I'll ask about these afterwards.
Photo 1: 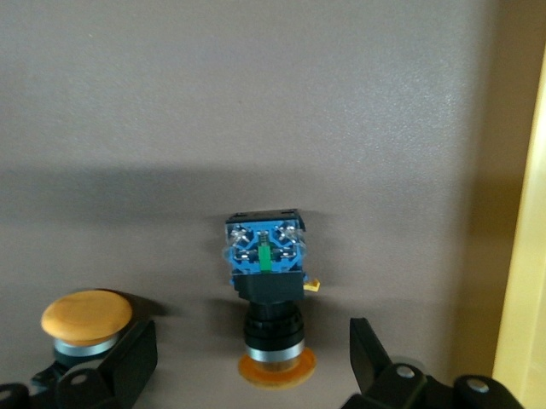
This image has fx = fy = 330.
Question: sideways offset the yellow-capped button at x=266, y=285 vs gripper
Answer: 0.007 metres right

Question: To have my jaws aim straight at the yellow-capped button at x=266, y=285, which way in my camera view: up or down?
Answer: Up

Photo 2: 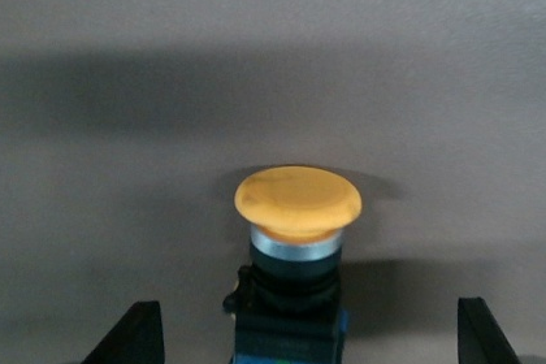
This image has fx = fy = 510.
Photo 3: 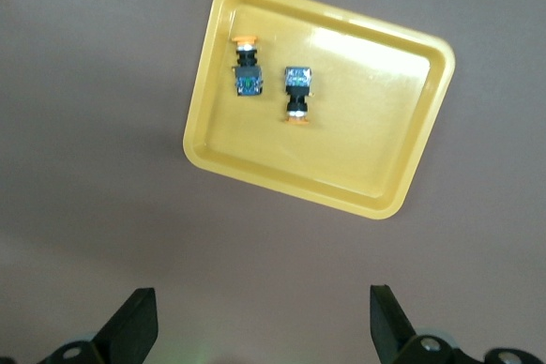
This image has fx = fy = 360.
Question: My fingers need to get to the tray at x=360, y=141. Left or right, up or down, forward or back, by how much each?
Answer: 0.122 metres right, 0.044 metres up, 0.378 metres forward

